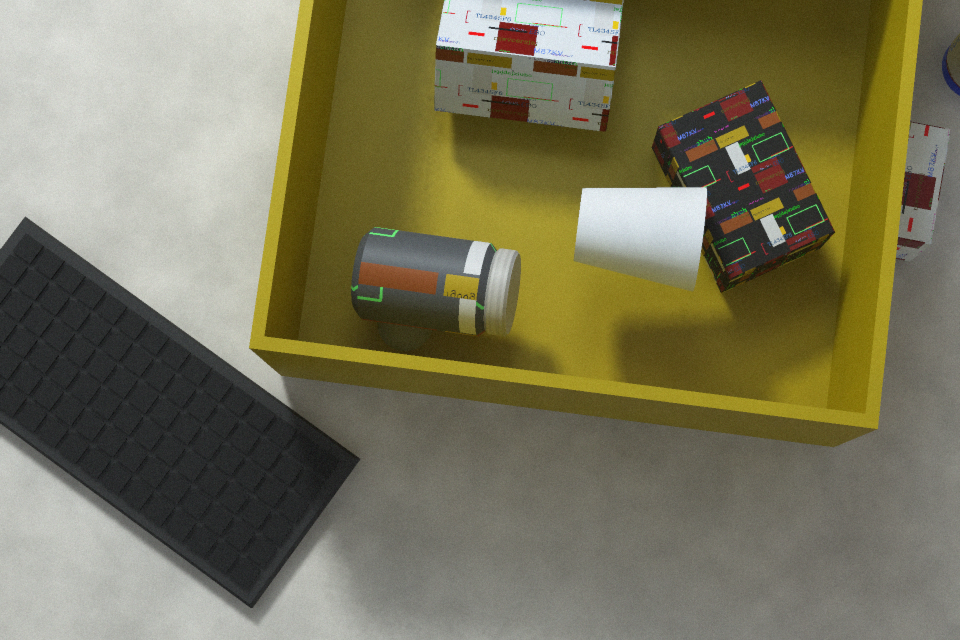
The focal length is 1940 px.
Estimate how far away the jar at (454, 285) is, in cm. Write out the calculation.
Real span ≈ 11.3 cm
Endpoints: (353, 271), (518, 294)
Span in the image = √((518 - 353)² + (294 - 271)²) = 167 px
Distance = focal length · real span / span in the image = 1940 · 11.3 / 167 = 131.3 cm
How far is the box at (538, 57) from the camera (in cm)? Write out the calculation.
Real span ≈ 12.4 cm
Endpoints: (436, 45), (615, 66)
Span in the image = √((615 - 436)² + (66 - 45)²) = 180 px
Distance = focal length · real span / span in the image = 1940 · 12.4 / 180 = 133.6 cm
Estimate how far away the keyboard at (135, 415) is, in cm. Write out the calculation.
Real span ≈ 13.0 cm
Endpoints: (85, 485), (192, 337)
Span in the image = √((192 - 85)² + (485 - 337)²) = 183 px
Distance = focal length · real span / span in the image = 1940 · 13.0 / 183 = 137.8 cm
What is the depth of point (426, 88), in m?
1.423
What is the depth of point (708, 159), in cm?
134.2
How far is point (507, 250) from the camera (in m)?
1.320
